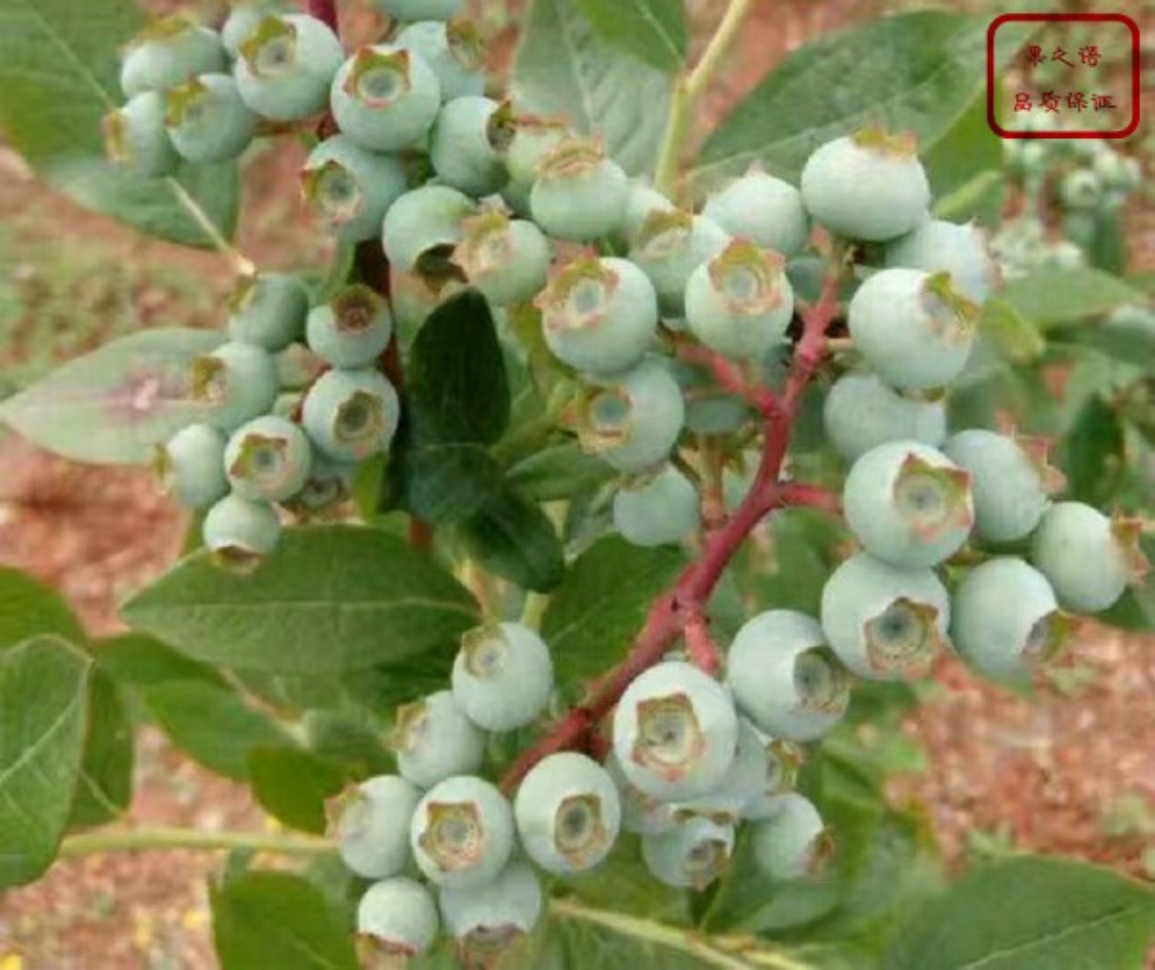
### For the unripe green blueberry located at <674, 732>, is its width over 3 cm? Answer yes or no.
No.

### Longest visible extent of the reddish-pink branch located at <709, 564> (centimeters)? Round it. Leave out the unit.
6

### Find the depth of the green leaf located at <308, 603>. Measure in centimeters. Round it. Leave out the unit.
34

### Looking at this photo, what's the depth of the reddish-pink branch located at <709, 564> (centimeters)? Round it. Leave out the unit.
28

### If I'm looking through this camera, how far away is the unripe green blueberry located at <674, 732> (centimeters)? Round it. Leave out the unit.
26

